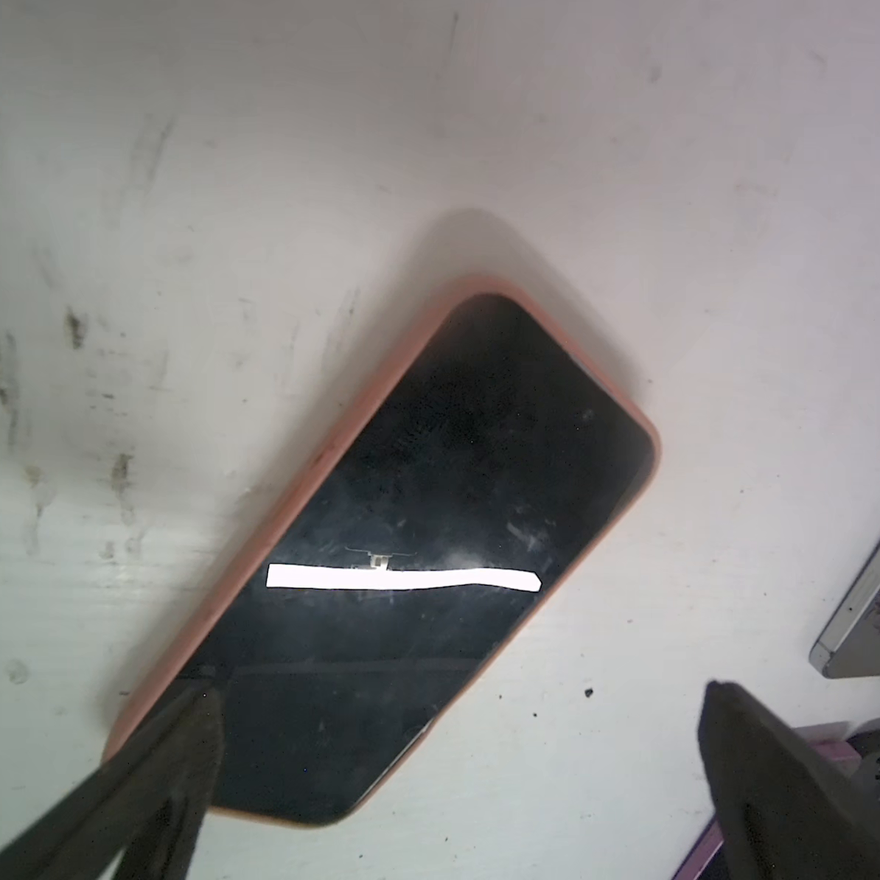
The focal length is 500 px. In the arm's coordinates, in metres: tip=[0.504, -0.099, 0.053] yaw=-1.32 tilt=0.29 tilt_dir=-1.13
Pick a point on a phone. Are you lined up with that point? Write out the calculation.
Phone: pixel (491, 451)
Spot straight below the gripper: (417, 583)
Gap right in the picture ~ 0.019 m
Gap up in the picture ~ 0.033 m
Picture right, in the arm's axes = (cos(yaw), sin(yaw)) = (cos(-1.32), sin(-1.32)) = (0.248, -0.969)
Picture up, in the arm's axes = (-sin(yaw), cos(yaw)) = (0.969, 0.248)
Move = gap right * picture right + gap up * picture up = 0.019 * (0.248, -0.969) + 0.033 * (0.969, 0.248) = (0.037, -0.010) m
Target = tip + move = (0.504, -0.099) + (0.037, -0.010) = (0.541, -0.109) m
Length of the move = sqrt(0.037**2 + (-0.010)**2) = 0.038 m
Lined up (within 0.02 m)? 0.038 >= 0.02, so no
